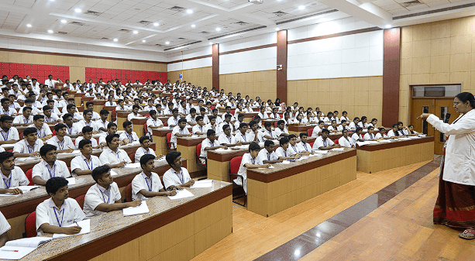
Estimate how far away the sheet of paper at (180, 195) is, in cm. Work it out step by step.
Edges: (167, 196), (191, 192)
Actual size ≈ 31.6 cm
Apparent size = √((191 - 167)² + (196 - 192)²) = 24 px
Focal length ≈ 290 px
Distance from the camera = focal length × actual size / apparent size = 290 × 31.6 / 24 = 381.8 cm
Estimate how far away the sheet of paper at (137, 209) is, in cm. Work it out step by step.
Edges: (122, 210), (147, 206)
Actual size ≈ 28.3 cm
Apparent size = √((147 - 122)² + (210 - 206)²) = 25 px
Distance from the camera = focal length × actual size / apparent size = 290 × 28.3 / 25 = 328.3 cm
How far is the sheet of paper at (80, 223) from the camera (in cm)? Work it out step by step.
Edges: (53, 234), (90, 225)
Actual size ≈ 36.3 cm
Apparent size = √((90 - 53)² + (234 - 225)²) = 38 px
Distance from the camera = focal length × actual size / apparent size = 290 × 36.3 / 38 = 277.0 cm
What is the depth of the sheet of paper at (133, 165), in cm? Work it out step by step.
Edges: (124, 166), (140, 165)
Actual size ≈ 27.9 cm
Apparent size = √((140 - 124)² + (166 - 165)²) = 16 px
Distance from the camera = focal length × actual size / apparent size = 290 × 27.9 / 16 = 505.7 cm
